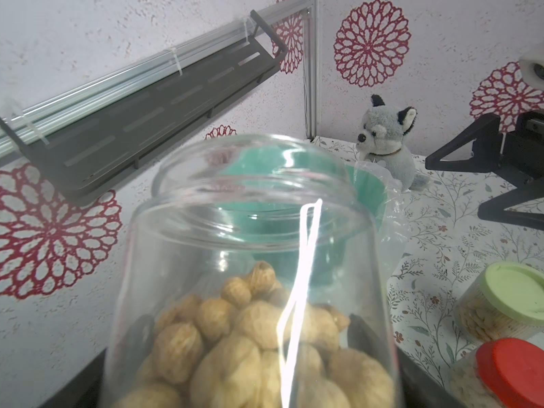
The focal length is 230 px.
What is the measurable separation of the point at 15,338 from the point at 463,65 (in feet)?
3.436

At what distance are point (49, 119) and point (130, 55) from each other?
0.515 ft

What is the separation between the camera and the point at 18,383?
1.108ft

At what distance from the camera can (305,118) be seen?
876 millimetres

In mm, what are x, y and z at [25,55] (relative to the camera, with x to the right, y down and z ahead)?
(-304, -172, 258)

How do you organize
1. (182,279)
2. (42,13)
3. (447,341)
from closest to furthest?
(182,279) → (42,13) → (447,341)

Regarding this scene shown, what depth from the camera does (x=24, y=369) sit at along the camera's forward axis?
1.117ft

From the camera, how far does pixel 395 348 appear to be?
0.251ft

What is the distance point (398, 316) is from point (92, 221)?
57.4 cm

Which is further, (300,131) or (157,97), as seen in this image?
(300,131)

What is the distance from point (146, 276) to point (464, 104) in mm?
850

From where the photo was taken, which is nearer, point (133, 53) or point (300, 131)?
point (133, 53)

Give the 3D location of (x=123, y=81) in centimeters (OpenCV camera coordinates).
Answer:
(-22.8, -17.6, 33.3)

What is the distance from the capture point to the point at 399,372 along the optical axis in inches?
2.75

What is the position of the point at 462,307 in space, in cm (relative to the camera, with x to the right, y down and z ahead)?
(31.0, 15.9, 39.6)

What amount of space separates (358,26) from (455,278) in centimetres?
64.8

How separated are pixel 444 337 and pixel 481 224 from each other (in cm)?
27.7

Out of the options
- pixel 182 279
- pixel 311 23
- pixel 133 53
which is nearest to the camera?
pixel 182 279

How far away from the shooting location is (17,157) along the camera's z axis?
0.921 feet

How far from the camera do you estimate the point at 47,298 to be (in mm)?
343

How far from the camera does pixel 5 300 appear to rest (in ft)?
0.992

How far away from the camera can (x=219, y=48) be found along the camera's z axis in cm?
44.8
